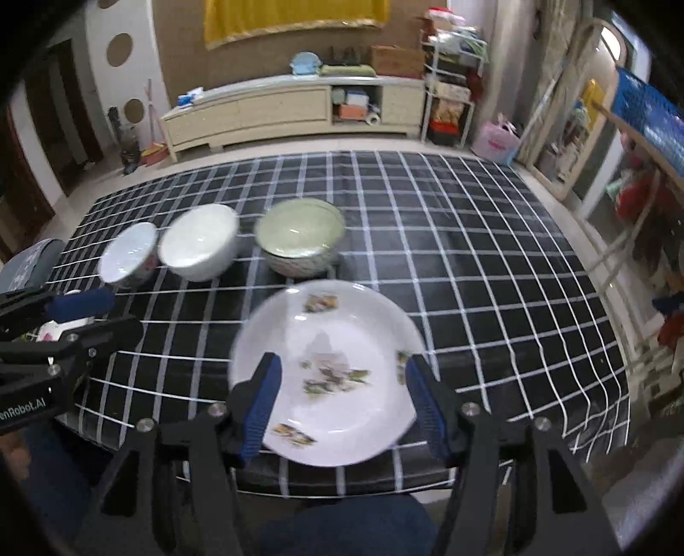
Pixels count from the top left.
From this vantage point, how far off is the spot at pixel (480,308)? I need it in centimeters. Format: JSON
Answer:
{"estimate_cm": 25.8}
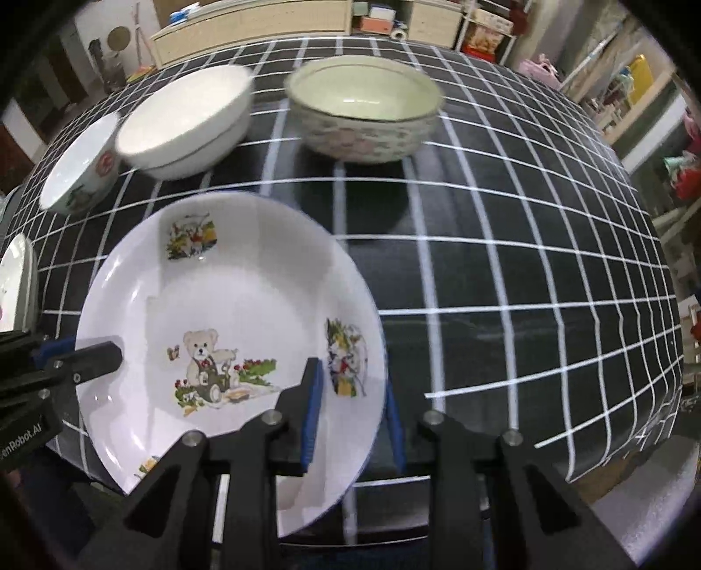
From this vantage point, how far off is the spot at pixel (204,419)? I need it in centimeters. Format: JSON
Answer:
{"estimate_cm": 11.8}
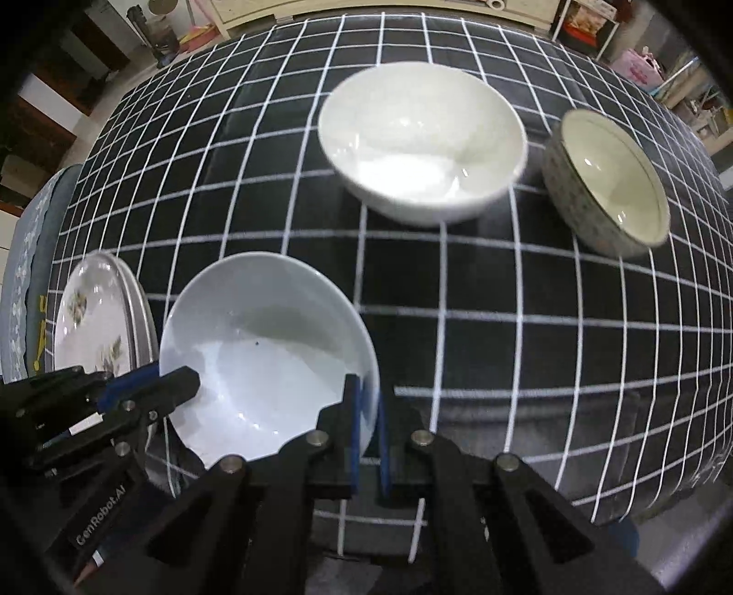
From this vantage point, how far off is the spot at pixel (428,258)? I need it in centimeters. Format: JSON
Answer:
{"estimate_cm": 15.6}
